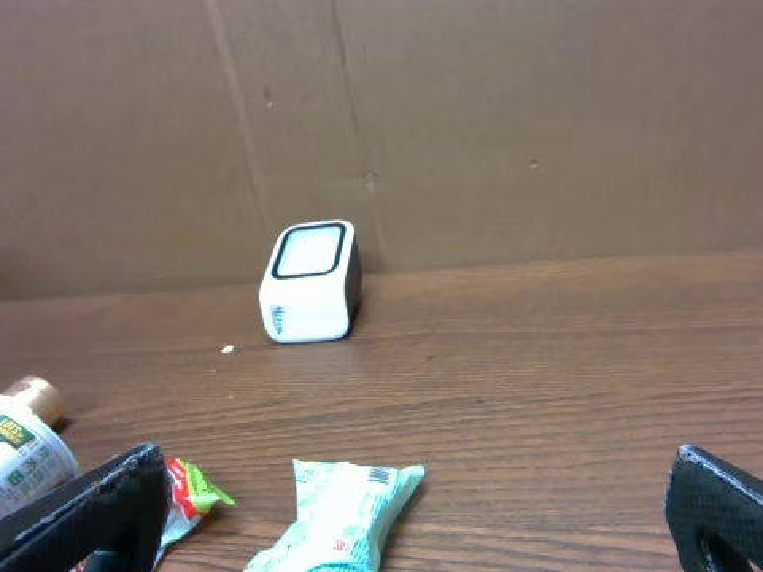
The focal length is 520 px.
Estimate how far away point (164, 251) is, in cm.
70.9
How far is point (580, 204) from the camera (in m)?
0.586
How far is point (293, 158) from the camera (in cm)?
62.0
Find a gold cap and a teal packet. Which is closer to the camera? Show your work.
Gold cap: at (32, 390), depth ~ 43.2 cm
Teal packet: at (350, 494), depth ~ 28.8 cm
Depths: 28.8 < 43.2
Closer: teal packet
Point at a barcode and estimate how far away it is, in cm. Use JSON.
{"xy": [379, 474], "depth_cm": 30.1}
